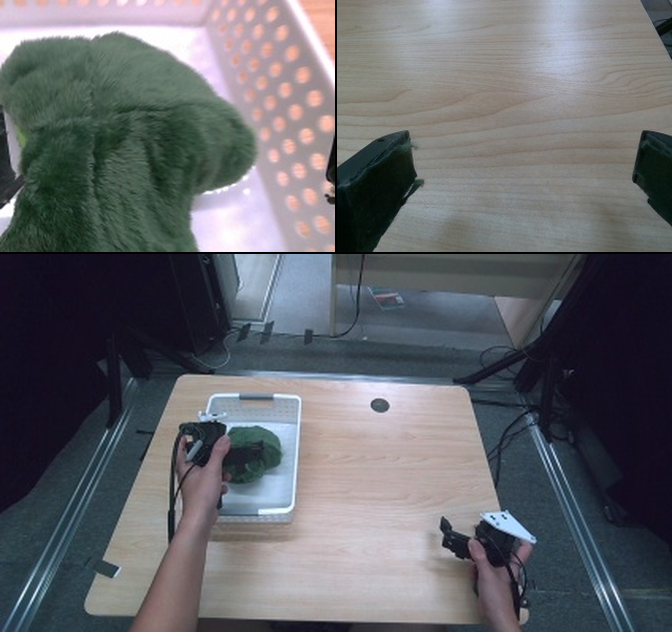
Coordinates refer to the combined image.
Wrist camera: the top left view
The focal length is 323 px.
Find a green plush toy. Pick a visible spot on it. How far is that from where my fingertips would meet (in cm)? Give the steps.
Where the fingertips would meet: pixel (162, 132), depth: about 11.4 cm
Green plush toy: pixel (118, 156), depth: about 13.6 cm
Forward = object depth - fingertip depth = 13.6 - 11.4 = 2.2 cm
Right of the fingertips: about -1.7 cm
Down from the fingertips: about 1.1 cm
Distance = sqrt(forward^2 + right^2 + down^2) = sqrt(2.2^2 + (-1.7)^2 + 1.1^2) = 3.0 cm
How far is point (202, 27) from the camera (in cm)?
27.4
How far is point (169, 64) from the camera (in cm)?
17.6
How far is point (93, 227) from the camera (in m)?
0.122
